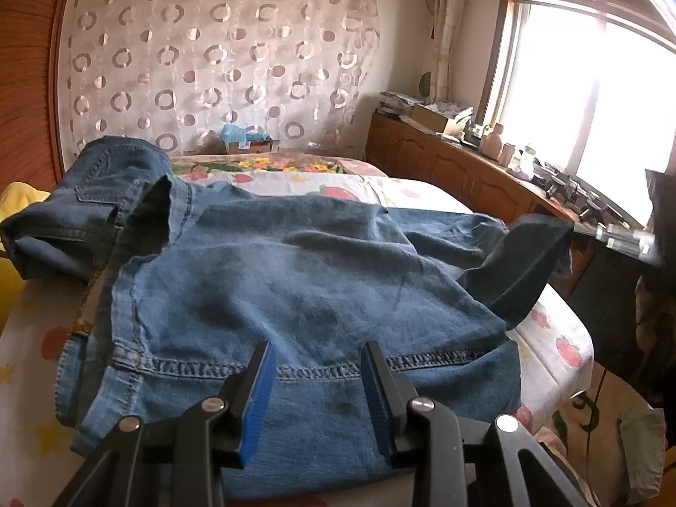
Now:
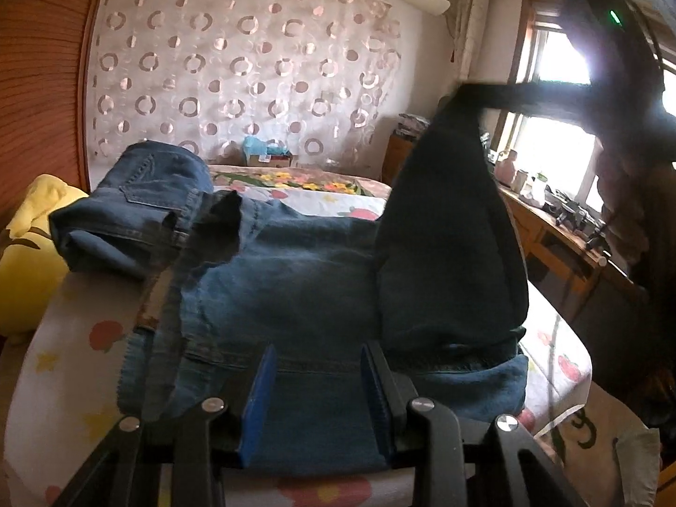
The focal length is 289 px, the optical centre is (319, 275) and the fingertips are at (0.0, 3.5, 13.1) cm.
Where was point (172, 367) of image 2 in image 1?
[101, 377]
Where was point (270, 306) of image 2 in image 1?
[214, 302]
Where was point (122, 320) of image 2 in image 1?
[68, 326]
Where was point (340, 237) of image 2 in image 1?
[301, 217]
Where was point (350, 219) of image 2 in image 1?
[312, 197]
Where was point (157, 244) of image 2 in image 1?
[100, 242]
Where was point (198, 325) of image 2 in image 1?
[131, 328]
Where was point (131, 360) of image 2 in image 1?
[66, 369]
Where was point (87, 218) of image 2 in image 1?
[33, 222]
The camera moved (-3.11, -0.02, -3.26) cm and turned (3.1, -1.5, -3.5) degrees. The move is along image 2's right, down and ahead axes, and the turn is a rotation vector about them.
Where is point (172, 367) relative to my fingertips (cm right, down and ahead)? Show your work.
In image 1: (101, 377)
Lens distortion: too large to triangulate
Estimated depth ≈ 14.7 cm
Right of the camera ≈ -8.7 cm
Down from the camera ≈ 5.4 cm
Offset = (right, down, depth) − fingertips = (-8.7, 5.4, 14.7) − (0.0, 3.5, 13.1) = (-8.7, 1.9, 1.6) cm
Is that point where the fingertips would close? no
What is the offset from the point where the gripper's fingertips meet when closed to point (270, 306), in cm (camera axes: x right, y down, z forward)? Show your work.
In image 1: (214, 302)
Lens distortion: too large to triangulate
Estimated depth ≈ 21.6 cm
Right of the camera = (x − centre x) × depth / focal length = (270 − 319) × 21.6 / 289 = -3.7 cm
Down from the camera = (y − centre y) × depth / focal length = (306 − 275) × 21.6 / 289 = 2.3 cm
Offset = (right, down, depth) − fingertips = (-3.7, 2.3, 21.6) − (0.0, 3.5, 13.1) = (-3.7, -1.2, 8.5) cm
Is that point where the fingertips would close? no
